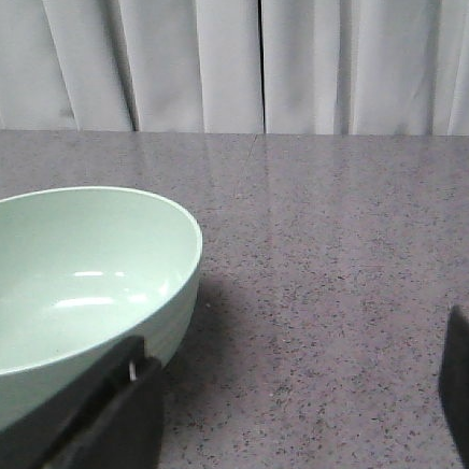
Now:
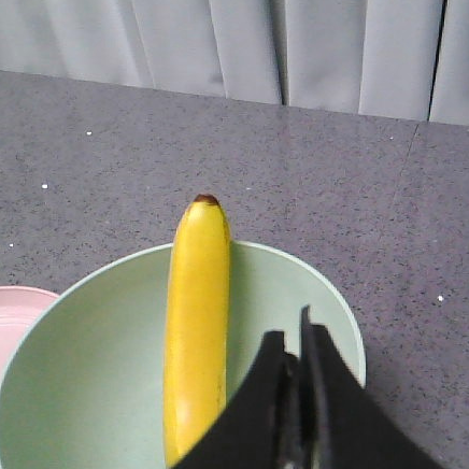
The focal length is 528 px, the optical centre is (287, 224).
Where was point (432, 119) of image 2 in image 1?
[268, 132]
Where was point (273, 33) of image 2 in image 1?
[118, 66]
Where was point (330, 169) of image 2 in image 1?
[181, 171]
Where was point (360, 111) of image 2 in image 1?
[206, 130]
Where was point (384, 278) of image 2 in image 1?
[232, 236]
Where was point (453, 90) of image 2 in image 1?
[280, 104]
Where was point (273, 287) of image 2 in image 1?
[125, 222]
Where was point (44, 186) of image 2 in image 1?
out of view
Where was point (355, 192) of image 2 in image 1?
[204, 183]
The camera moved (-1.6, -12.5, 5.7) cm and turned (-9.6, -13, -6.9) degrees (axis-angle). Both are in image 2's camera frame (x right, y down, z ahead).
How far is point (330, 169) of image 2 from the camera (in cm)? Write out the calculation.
Same point in image 1: (181, 171)
Lens distortion: small
Corrected for the turn = (181, 171) rotated by (9.6, 13, 6.9) degrees = (313, 75)
Shift in y = 75 - 169 = -94 px
Pixels from centre = 75 - 224 = -149 px
Depth = (focal length · move down - pixels from centre · move ahead) / shift = (528 · (-12.5) - (-149) · 5.7) / (-94) = (-6600 - (-849.3)) / (-94) = -5750.7 / (-94) = 61.2 cm
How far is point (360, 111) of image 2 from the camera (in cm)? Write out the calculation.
Same point in image 1: (206, 130)
Lens distortion: small
Corrected for the turn = (206, 130) rotated by (9.6, 13, 6.9) degrees = (343, 34)
Shift in y = 34 - 111 = -77 px
Pixels from centre = 34 - 224 = -190 px
Depth = (focal length · move down - pixels from centre · move ahead) / shift = (528 · (-12.5) - (-190) · 5.7) / (-77) = (-6600 - (-1083)) / (-77) = -5517 / (-77) = 71.6 cm
